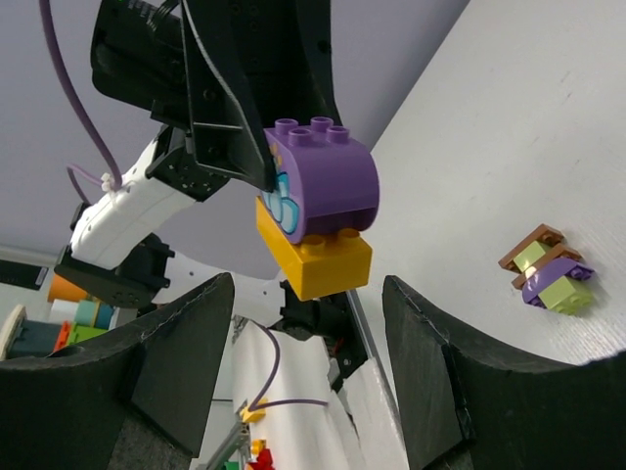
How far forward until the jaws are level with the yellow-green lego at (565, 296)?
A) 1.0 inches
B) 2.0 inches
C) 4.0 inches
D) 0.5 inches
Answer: C)
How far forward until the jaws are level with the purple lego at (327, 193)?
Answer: 0.6 inches
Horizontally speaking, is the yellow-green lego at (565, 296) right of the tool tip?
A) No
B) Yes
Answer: B)
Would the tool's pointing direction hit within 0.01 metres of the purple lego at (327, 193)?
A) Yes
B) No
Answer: B)
